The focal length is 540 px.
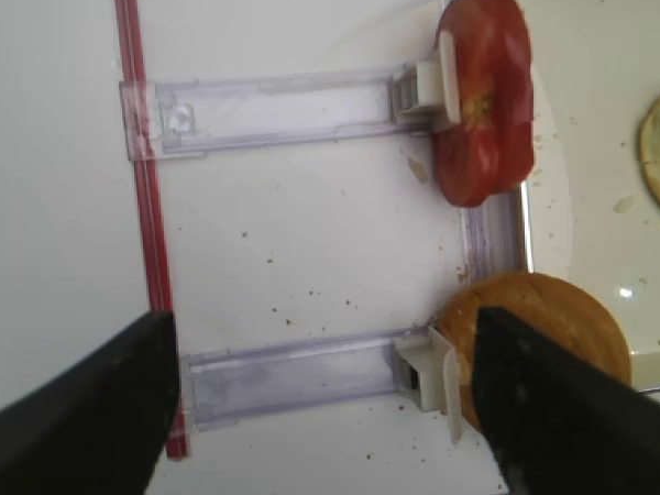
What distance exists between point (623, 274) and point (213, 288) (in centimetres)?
22.0

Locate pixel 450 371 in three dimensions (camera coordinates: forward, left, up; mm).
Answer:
(246, -54, -55)

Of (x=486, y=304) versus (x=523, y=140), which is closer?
(x=523, y=140)

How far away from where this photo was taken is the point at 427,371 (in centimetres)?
24.8

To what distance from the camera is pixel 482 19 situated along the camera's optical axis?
220mm

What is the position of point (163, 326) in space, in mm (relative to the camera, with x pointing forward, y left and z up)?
(110, 34, -16)

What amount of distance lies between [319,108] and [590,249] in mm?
164

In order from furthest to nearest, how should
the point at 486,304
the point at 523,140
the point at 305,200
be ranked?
the point at 305,200 → the point at 486,304 → the point at 523,140

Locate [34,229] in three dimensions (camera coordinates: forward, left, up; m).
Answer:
(0.264, 0.144, 0.009)

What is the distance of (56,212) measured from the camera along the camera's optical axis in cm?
26.4

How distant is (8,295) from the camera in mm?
265

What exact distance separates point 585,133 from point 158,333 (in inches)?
10.28

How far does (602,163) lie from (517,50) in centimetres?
10.7

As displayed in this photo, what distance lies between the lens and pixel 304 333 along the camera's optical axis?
0.934 feet

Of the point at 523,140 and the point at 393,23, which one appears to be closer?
the point at 523,140

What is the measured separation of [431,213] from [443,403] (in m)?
0.096

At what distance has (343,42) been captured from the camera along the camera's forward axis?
27.3cm

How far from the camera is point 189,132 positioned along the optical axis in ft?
0.879

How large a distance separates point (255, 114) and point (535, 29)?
0.154 metres

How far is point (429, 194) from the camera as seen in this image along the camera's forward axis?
0.935 feet

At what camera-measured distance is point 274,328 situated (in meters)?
0.282

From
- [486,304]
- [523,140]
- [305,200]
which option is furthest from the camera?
[305,200]
